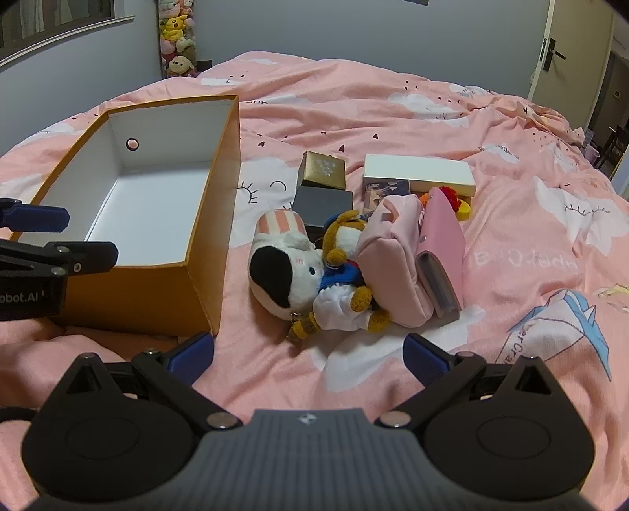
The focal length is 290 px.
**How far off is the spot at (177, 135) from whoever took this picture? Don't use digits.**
Three hundred eighty-four millimetres.

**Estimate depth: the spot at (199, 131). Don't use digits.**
Three hundred eighty-five millimetres.

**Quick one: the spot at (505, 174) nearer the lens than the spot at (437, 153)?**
Yes.

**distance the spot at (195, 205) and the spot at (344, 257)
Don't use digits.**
Two hundred forty millimetres.

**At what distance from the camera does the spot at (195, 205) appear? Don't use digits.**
Three hundred seventy-four millimetres.

